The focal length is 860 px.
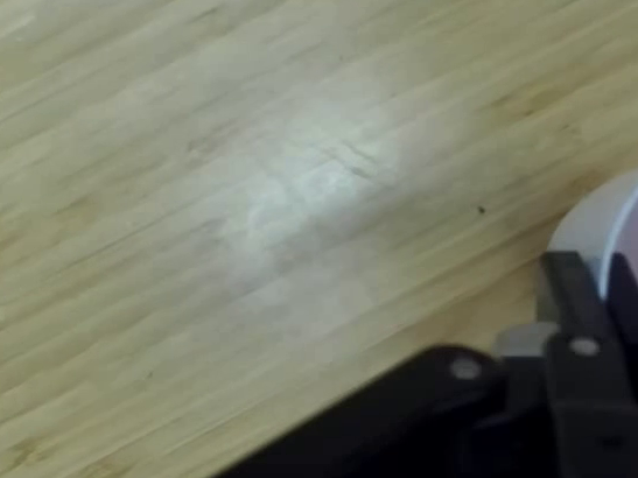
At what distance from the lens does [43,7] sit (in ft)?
0.865

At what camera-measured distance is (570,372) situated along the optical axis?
0.384 feet

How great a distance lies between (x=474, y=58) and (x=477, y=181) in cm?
3.7

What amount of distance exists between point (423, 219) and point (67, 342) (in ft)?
0.367

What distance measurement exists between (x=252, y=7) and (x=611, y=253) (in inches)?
5.66

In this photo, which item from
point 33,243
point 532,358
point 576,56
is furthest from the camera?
point 33,243

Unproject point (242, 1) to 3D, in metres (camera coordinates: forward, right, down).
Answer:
(0.257, -0.022, -0.070)

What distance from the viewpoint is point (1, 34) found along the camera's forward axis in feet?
0.871

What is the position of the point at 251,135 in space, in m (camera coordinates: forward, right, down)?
(0.258, -0.020, -0.031)

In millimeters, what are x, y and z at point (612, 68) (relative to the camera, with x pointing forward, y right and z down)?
(244, 87, -51)

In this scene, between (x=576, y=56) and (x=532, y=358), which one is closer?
(x=532, y=358)

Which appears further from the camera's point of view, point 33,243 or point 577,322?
point 33,243

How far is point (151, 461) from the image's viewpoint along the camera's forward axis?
0.266 meters

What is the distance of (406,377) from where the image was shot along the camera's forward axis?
0.119 m

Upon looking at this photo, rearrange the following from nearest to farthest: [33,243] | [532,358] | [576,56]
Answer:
[532,358]
[576,56]
[33,243]

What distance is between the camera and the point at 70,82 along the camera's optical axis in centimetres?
26.4

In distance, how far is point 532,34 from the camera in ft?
0.809

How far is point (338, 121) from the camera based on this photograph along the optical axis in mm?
255

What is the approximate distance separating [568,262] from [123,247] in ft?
0.490

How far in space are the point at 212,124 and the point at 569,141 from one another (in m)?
0.106

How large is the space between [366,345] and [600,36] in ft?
0.379

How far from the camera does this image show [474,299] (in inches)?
9.94
